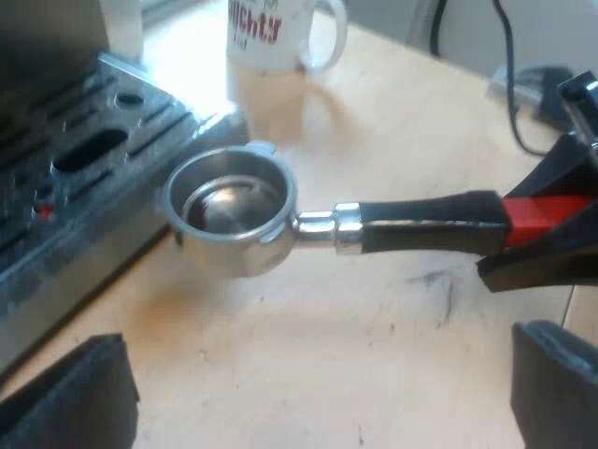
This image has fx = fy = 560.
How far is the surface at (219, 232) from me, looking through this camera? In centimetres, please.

28.8

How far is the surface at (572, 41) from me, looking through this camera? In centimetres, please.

112.3

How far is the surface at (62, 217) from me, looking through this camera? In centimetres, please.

30.7

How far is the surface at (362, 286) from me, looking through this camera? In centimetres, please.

38.2

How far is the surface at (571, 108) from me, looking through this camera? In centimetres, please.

29.4

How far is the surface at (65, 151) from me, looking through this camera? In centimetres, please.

34.5

